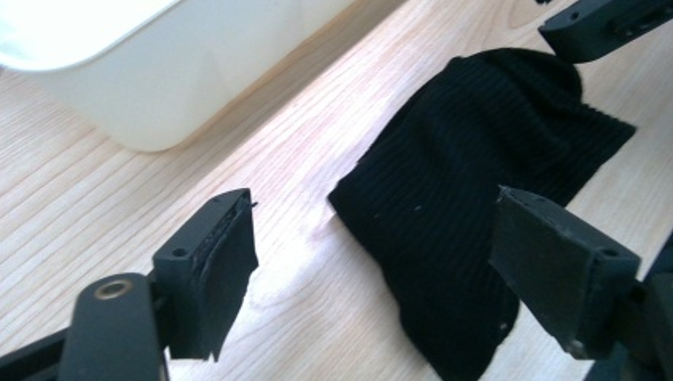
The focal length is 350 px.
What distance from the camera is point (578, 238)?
6.8 cm

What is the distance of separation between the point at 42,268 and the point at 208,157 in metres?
0.092

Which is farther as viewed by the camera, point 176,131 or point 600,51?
point 176,131

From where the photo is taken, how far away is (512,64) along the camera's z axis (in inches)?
6.57

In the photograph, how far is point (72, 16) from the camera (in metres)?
0.207

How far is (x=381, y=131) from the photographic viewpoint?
187 millimetres

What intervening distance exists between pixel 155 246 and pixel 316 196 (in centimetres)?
8.1

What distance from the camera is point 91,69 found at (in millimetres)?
117

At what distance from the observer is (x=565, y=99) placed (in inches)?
6.40

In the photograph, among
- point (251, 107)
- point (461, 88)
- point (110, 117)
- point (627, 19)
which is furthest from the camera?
point (251, 107)

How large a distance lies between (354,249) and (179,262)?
10.9cm

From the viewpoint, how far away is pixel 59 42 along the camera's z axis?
0.201 m

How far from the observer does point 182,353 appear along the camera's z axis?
70 mm

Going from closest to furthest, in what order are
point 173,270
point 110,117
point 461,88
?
point 173,270 < point 110,117 < point 461,88

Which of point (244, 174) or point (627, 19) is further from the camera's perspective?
point (244, 174)

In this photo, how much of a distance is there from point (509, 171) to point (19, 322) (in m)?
0.233

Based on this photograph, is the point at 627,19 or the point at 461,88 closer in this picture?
the point at 627,19

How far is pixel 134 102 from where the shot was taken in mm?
142

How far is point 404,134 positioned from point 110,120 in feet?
0.428

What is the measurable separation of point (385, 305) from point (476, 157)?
0.262ft

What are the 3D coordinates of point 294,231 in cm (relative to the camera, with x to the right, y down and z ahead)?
(-2.1, 2.0, 16.8)

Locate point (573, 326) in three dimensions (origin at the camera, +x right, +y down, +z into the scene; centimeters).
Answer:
(4.7, 2.7, 6.9)

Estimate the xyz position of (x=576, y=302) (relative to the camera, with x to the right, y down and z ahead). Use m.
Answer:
(0.047, 0.022, 0.068)
